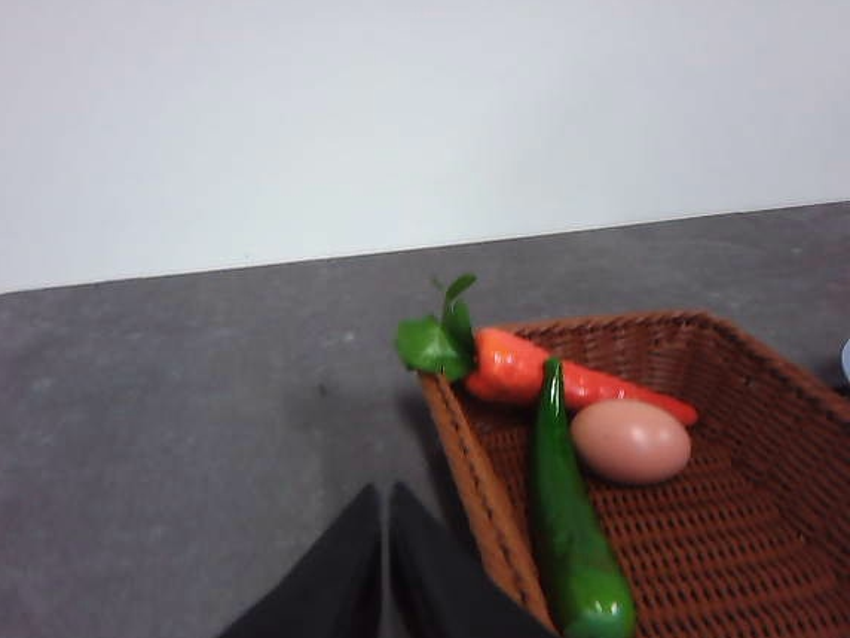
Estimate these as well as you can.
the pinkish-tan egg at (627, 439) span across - 5.7 centimeters.
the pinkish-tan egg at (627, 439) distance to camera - 34.4 centimeters.
